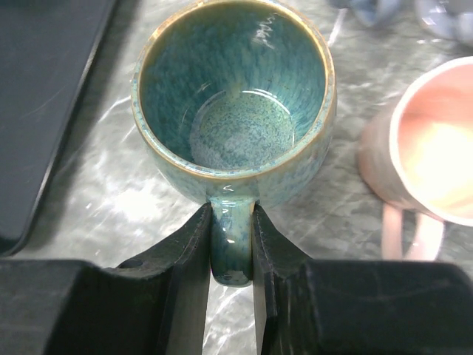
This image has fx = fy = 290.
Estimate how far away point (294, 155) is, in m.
0.118
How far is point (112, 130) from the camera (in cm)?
27.2
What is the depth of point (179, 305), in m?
0.073
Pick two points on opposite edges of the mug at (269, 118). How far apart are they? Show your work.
Actual size ≈ 8.6 cm
Endpoints: (162, 174), (334, 85)
Size in the image = √((334 - 162)² + (174 - 85)²) = 194 px
